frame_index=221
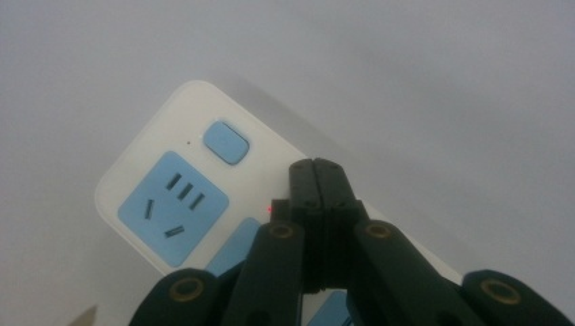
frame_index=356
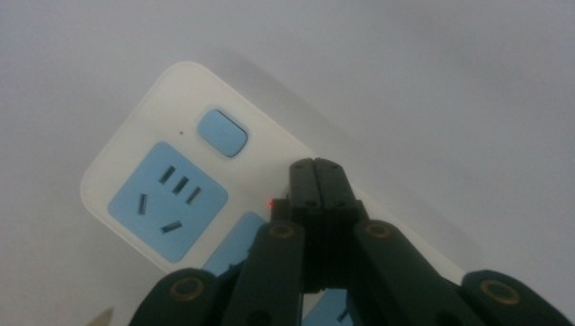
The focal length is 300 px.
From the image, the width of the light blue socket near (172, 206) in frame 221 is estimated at 34 millimetres.
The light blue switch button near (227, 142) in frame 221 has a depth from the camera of 116 millimetres.
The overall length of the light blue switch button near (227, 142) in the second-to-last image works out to 18 millimetres.
